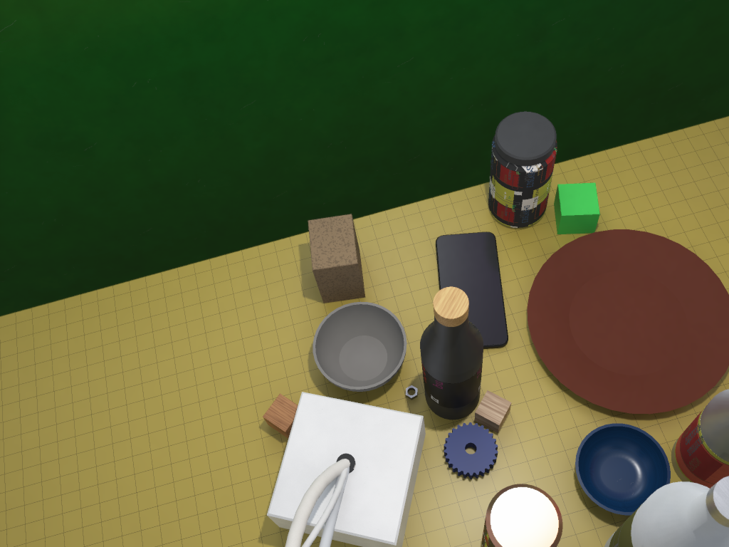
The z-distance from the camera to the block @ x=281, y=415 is 85 centimetres.
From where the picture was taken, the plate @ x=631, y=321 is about 89 centimetres away.
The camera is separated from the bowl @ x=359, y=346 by 91 centimetres.
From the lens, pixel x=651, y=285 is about 91 centimetres away.
